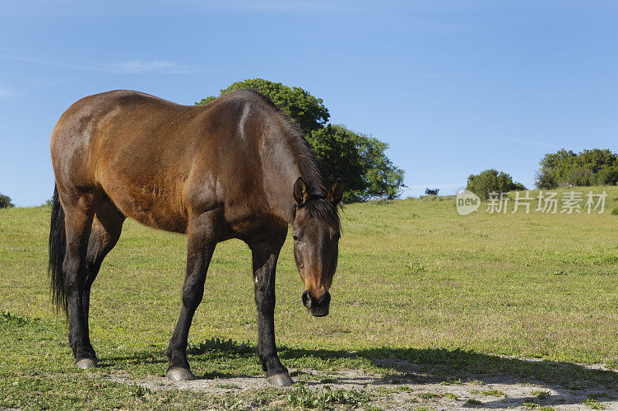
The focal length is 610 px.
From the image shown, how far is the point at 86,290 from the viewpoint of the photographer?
27.2ft

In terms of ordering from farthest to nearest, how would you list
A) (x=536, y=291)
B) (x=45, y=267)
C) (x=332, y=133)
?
(x=332, y=133), (x=45, y=267), (x=536, y=291)

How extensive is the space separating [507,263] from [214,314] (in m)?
13.0

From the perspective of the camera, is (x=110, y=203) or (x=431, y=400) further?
(x=110, y=203)

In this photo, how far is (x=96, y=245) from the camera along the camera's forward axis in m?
8.46

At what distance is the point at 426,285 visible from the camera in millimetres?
17292

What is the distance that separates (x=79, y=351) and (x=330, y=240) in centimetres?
391

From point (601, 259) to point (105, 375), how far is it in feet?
66.9

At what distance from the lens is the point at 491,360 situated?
839 centimetres

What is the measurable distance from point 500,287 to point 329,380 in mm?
11334

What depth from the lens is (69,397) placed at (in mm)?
6059

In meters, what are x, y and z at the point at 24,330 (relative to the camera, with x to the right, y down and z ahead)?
(-4.59, 2.02, 9.82)

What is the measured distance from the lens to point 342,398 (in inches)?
237

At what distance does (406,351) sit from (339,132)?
145ft

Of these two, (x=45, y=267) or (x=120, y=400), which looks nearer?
(x=120, y=400)

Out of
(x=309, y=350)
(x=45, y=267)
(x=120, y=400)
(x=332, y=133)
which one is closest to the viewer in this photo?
(x=120, y=400)

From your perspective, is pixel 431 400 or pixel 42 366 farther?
pixel 42 366

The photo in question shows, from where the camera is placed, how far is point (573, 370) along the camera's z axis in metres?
8.02

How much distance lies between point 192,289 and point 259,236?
0.96 metres

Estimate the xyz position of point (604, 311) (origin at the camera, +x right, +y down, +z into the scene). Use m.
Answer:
(6.55, 2.35, 13.49)

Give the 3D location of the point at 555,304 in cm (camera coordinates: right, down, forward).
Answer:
(587, 236, 1452)

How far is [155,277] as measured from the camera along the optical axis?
1795 centimetres

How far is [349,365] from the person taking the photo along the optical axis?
7776mm
